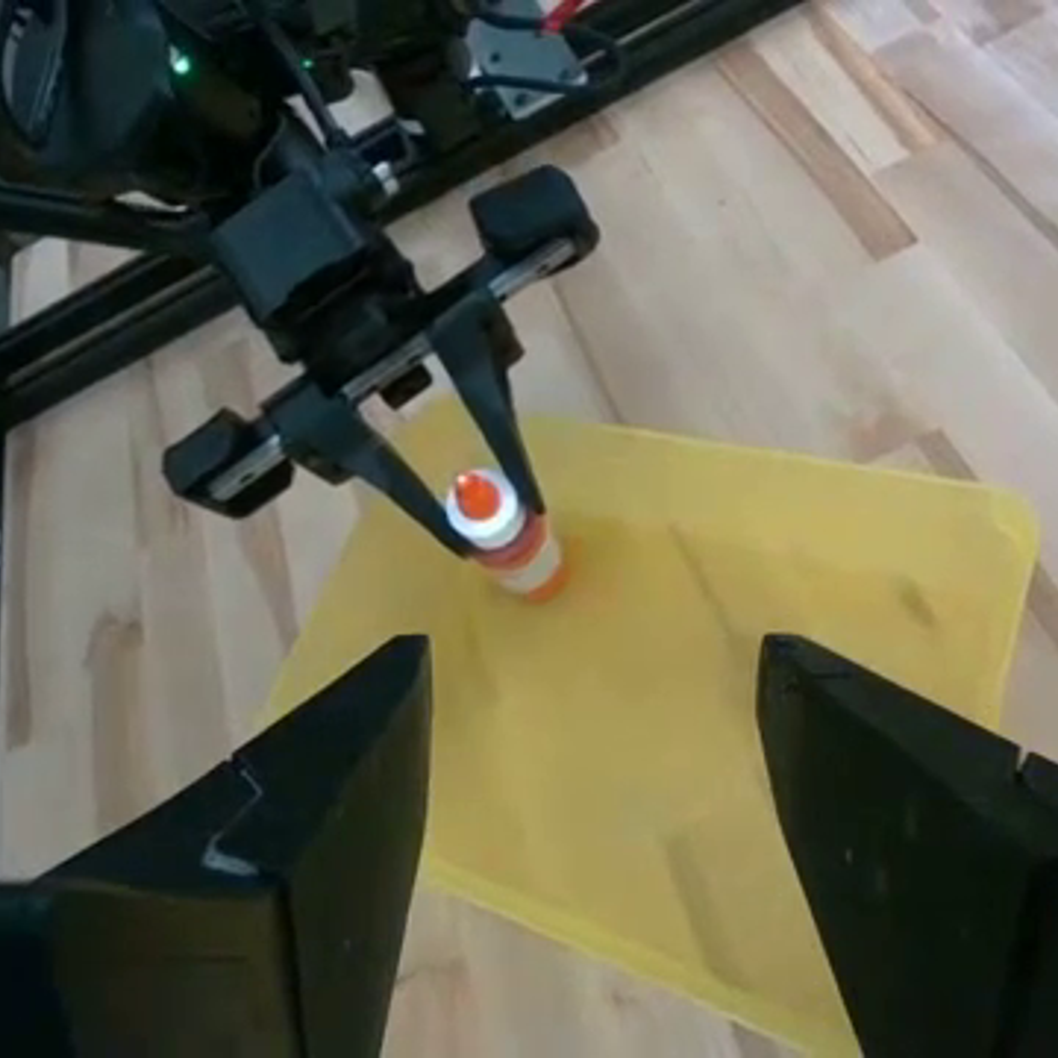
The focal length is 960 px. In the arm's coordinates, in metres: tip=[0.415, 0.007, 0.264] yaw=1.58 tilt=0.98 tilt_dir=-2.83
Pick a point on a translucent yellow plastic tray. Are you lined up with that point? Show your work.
Translucent yellow plastic tray: at (618, 700)
Where the gripper would land if it went straight down: (878, 967)
Offset right in the image: about -0.084 m
Offset up in the image: about 0.106 m
Image right, in the arm's axes = (cos(yaw), sin(yaw)) = (cos(1.58), sin(1.58)) = (-0.009, 1.000)
Image up, in the arm's axes = (-sin(yaw), cos(yaw)) = (-1.000, -0.009)
Move = offset right * image right + offset up * image up = -0.084 * (-0.009, 1.000) + 0.106 * (-1.000, -0.009) = (-0.105, -0.085) m
Target = tip + move = (0.415, 0.007) + (-0.105, -0.085) = (0.310, -0.078) m
Distance to move = sqrt((-0.105)^2 + (-0.085)^2) = 0.135 m
Lined up (within 0.02 m)? 0.135 >= 0.02, so no
